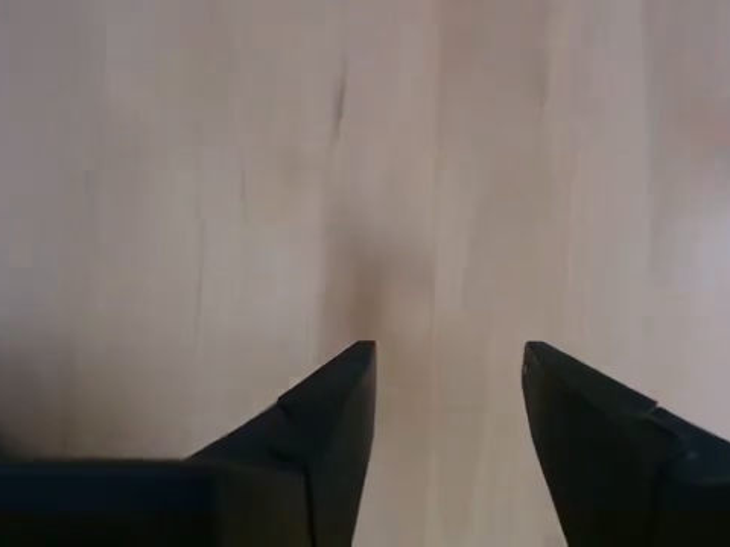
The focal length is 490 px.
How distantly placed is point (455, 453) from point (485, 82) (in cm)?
16.3

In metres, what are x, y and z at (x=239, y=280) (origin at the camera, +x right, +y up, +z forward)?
(-0.051, -0.003, 0.206)

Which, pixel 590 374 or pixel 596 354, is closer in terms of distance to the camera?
pixel 590 374

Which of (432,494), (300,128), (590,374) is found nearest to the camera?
(590,374)

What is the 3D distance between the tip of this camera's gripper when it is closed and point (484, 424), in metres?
0.10

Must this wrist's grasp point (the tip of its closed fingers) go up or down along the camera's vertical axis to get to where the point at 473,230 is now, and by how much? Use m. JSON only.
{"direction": "up", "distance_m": 0.039}

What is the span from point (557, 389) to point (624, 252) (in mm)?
153

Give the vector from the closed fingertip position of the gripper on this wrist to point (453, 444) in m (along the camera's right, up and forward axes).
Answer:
(0.018, -0.049, 0.089)

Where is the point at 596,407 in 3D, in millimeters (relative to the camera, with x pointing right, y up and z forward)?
(35, -20, 71)

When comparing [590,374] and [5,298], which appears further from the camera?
[5,298]

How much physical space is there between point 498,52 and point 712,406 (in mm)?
185

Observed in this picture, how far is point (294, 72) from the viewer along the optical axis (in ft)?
0.72

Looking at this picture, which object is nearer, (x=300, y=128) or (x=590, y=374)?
(x=590, y=374)

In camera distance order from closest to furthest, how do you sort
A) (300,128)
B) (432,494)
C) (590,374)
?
(590,374), (432,494), (300,128)

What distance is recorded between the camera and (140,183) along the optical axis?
211 mm

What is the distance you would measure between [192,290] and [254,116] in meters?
0.08

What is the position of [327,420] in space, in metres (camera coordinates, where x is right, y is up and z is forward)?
(-0.005, -0.020, 0.069)

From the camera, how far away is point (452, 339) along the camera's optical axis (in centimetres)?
20.3

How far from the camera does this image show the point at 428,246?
0.21m

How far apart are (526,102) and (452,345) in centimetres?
11.6

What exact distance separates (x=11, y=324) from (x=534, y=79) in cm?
24.3

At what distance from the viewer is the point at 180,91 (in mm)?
217

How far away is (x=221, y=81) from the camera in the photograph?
218mm

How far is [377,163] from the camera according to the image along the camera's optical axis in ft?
0.70

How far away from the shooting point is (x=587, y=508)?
0.242 ft

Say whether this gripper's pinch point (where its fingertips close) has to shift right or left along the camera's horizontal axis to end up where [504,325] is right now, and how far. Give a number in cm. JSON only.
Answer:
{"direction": "right", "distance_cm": 4.0}

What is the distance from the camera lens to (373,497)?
0.19 meters
